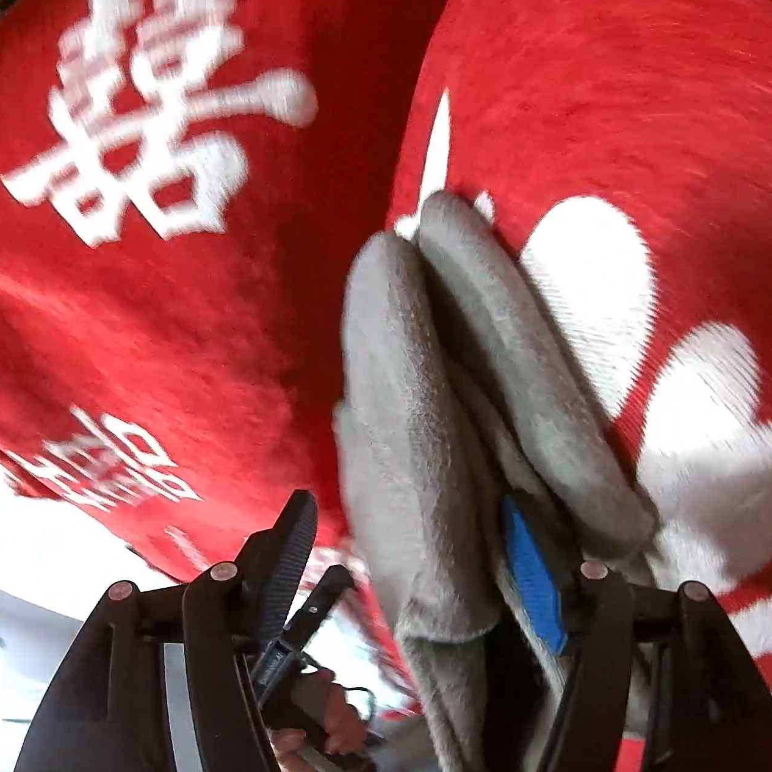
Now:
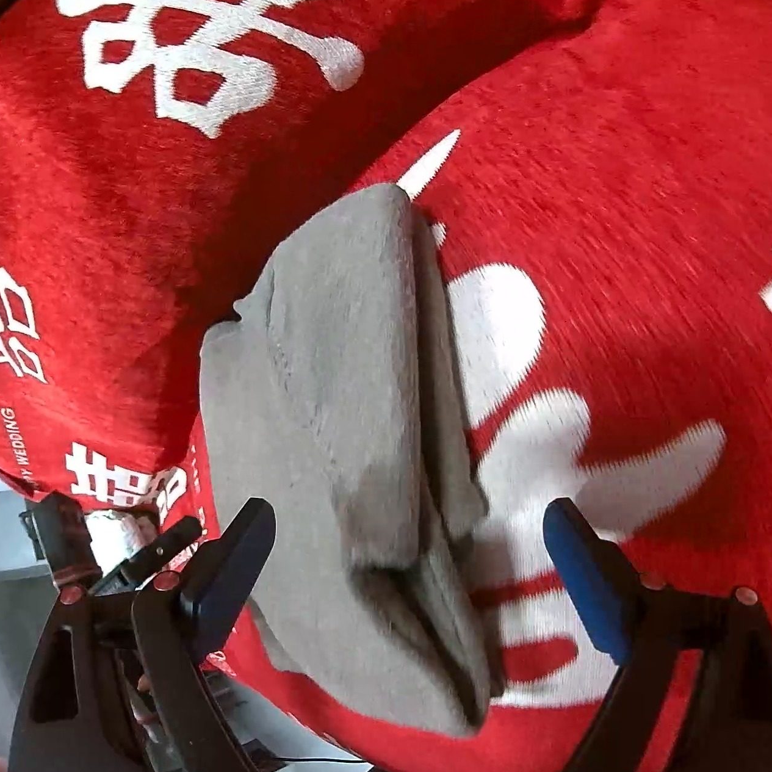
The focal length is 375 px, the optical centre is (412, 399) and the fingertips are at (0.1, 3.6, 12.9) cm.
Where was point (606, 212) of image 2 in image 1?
[634, 76]
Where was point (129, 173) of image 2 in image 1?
[170, 296]
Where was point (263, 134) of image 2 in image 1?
[267, 201]
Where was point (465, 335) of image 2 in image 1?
[566, 306]
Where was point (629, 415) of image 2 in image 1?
out of view
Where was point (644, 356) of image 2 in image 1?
out of view
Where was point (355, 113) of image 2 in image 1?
[339, 134]
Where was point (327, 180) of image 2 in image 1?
[365, 207]
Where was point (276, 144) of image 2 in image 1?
[285, 204]
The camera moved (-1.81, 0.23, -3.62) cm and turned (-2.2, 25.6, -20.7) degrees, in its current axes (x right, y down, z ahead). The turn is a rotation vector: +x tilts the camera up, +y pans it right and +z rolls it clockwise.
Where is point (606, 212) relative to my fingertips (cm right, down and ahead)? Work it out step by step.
In image 1: (634, 76)
Lens distortion: too large to triangulate
Depth ≈ 12.6 cm
Right of the camera ≈ 8.0 cm
Down from the camera ≈ -7.8 cm
Offset = (right, down, depth) - fingertips = (8.0, -7.8, 12.6) - (0.1, 3.6, 12.9) = (7.9, -11.4, -0.3) cm
Would closing now pinch that exact spot? no
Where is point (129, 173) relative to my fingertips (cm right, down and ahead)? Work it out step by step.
In image 1: (170, 296)
Lens distortion: too large to triangulate
Depth ≈ 16.0 cm
Right of the camera ≈ -18.8 cm
Down from the camera ≈ -15.0 cm
Offset = (right, down, depth) - fingertips = (-18.8, -15.0, 16.0) - (0.1, 3.6, 12.9) = (-18.9, -18.6, 3.1) cm
Would closing now pinch that exact spot? no
